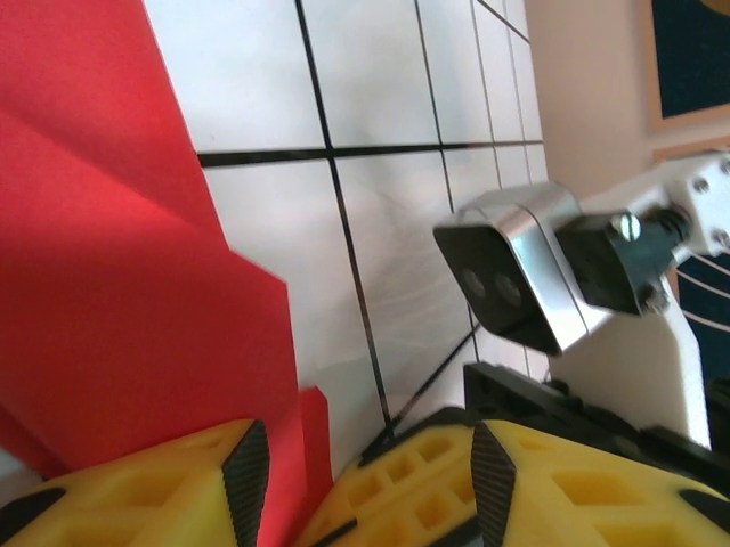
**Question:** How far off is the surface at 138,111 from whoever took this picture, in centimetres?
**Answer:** 9.0 cm

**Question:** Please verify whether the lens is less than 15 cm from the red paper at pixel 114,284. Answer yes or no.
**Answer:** yes

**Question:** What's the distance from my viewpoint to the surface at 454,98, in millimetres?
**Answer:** 254 mm

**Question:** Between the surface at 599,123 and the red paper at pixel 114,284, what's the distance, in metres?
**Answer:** 0.539 m

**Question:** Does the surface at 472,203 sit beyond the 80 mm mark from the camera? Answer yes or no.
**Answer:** yes

